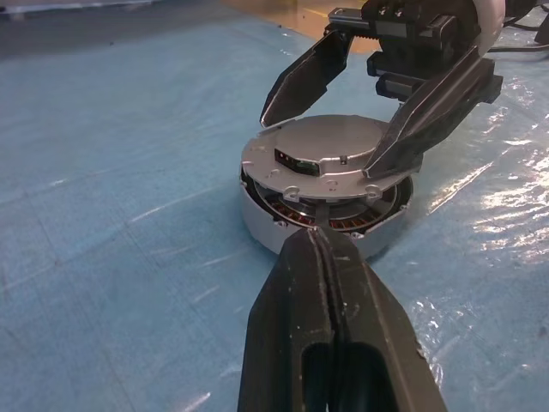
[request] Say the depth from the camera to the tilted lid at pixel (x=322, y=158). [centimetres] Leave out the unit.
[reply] 15.5
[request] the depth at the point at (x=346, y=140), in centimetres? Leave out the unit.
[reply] 16.6
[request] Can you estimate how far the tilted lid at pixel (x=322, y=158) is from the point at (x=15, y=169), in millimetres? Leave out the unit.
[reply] 218
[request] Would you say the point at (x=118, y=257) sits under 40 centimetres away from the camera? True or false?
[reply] True
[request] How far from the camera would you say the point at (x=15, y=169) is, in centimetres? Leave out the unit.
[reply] 23.2
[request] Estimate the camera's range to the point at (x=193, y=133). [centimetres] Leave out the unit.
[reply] 27.5
